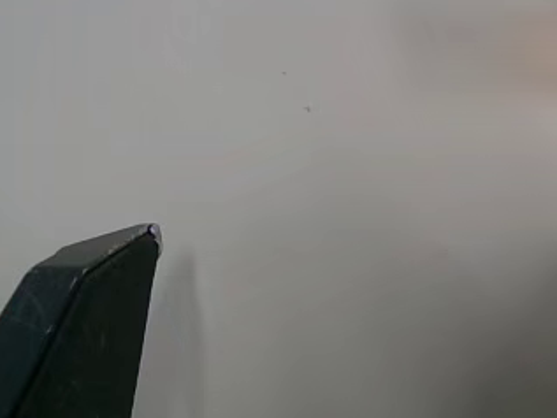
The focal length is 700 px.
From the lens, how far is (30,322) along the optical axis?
7.0 cm

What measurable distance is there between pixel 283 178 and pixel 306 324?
0.103 ft

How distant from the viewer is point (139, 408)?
0.339ft

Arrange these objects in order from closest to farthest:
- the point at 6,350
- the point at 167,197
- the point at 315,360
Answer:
the point at 6,350 < the point at 315,360 < the point at 167,197

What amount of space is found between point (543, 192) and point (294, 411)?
56 millimetres

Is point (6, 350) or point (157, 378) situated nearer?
point (6, 350)

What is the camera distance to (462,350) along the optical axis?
9.9cm

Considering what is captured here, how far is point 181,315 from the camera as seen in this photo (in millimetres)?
113

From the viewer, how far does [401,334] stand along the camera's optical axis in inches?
4.05

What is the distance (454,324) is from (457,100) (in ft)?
0.17

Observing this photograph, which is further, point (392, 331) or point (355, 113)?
point (355, 113)

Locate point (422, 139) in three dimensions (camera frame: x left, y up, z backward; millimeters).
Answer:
(-27, 13, -128)

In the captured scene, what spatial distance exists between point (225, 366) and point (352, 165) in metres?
0.04

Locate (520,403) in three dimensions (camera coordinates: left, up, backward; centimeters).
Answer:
(-3.3, -2.7, -9.3)

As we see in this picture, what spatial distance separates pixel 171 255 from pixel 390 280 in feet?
0.12

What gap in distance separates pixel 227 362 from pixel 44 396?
43 millimetres

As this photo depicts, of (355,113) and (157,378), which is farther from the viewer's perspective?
(355,113)

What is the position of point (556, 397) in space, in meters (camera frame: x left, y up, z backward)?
(-0.038, -0.026, -0.091)

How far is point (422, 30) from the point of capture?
15.0 centimetres

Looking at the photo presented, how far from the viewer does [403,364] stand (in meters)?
0.10

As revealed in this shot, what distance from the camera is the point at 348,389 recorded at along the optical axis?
99 millimetres

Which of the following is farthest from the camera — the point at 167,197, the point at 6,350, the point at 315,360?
the point at 167,197

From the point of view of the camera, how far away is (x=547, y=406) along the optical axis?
9.0cm
